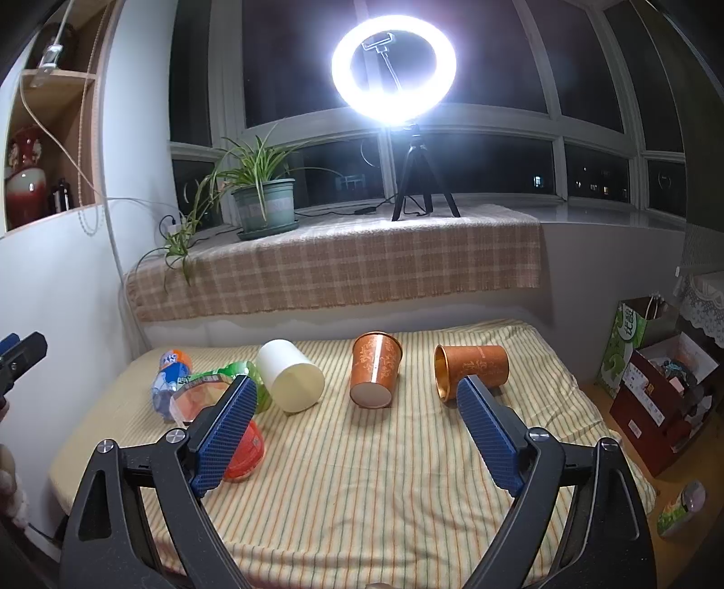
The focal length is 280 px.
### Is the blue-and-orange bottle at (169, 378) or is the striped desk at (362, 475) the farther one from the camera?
The blue-and-orange bottle

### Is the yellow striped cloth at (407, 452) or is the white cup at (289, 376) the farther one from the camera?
The white cup

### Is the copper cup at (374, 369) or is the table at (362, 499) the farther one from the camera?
The copper cup

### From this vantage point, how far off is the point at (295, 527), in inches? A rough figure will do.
About 7 inches

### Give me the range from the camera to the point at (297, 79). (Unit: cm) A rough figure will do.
About 95 centimetres

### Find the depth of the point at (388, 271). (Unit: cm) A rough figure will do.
About 48 centimetres

